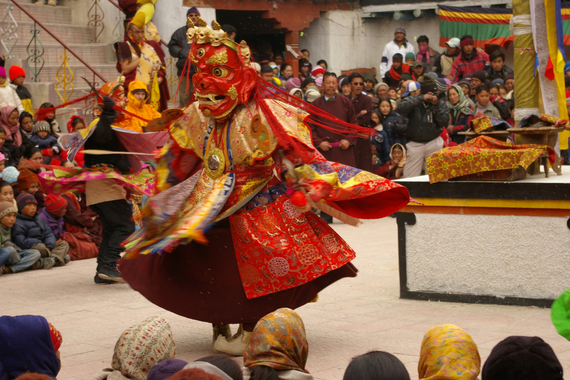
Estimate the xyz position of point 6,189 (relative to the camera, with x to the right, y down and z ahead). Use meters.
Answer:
(-2.91, -0.01, 14.62)

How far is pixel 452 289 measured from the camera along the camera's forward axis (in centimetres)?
1041

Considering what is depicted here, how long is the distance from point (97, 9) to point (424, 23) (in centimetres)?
1044

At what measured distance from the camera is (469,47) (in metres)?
26.9

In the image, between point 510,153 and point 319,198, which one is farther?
point 510,153

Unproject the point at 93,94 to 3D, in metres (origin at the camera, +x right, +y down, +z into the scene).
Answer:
(-1.69, -0.84, 12.31)

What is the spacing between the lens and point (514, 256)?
995 cm

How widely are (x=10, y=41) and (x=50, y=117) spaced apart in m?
6.58

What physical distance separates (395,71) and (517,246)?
18471 mm

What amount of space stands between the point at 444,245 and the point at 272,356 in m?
5.21

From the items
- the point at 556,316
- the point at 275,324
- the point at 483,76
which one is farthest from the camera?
the point at 483,76

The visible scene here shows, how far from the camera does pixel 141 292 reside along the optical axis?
8312 mm

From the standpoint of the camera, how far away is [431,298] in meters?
10.6

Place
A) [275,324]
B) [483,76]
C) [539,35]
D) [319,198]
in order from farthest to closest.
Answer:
[483,76]
[539,35]
[319,198]
[275,324]

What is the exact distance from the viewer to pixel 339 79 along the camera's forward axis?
28984 millimetres

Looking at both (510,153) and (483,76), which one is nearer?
(510,153)

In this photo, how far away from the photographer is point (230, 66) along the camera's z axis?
332 inches

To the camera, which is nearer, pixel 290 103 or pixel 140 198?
pixel 290 103

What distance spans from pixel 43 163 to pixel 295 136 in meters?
9.30

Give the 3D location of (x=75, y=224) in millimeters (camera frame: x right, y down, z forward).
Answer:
(-2422, 400, 16203)

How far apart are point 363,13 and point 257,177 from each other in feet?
87.8

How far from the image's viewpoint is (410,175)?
19.7 meters

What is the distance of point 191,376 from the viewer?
361 centimetres
